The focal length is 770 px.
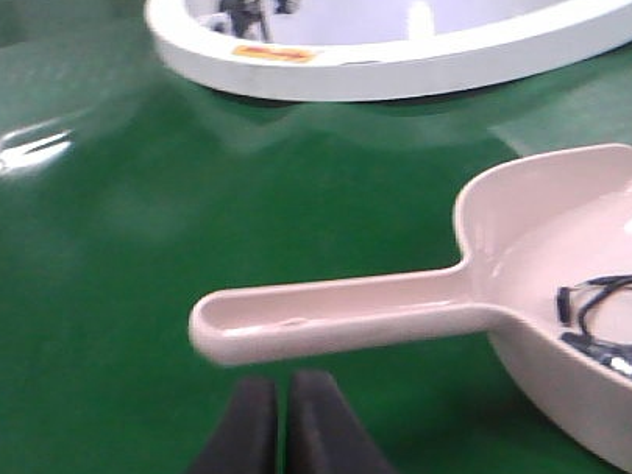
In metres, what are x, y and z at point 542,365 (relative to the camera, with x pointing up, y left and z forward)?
(-0.051, -0.089, 0.313)

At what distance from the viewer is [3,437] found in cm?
38.6

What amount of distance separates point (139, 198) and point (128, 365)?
0.18 metres

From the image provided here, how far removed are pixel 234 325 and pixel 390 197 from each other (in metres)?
0.24

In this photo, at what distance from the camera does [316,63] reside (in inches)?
24.08

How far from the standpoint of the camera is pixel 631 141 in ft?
1.68

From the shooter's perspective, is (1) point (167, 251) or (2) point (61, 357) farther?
(1) point (167, 251)

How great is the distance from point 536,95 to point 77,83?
45.1cm

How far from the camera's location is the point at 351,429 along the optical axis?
95 mm

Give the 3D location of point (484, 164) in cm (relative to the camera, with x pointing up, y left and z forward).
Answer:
(4.8, -11.2, 52.1)

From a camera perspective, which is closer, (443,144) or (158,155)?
(443,144)

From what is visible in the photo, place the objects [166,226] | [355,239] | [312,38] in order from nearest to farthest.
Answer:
[355,239] → [166,226] → [312,38]

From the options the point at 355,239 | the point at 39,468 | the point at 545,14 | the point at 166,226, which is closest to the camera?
the point at 39,468

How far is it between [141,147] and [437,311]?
394 mm

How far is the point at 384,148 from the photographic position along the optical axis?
55.9cm

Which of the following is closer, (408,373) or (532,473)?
(532,473)

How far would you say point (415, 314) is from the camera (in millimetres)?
302

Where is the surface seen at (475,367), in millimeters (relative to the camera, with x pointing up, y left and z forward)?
(-63, -76, 376)

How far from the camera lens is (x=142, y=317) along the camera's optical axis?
1.472 ft

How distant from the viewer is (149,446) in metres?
0.37

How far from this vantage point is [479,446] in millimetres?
338

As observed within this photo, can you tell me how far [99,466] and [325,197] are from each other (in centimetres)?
23.6

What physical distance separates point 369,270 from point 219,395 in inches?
4.69
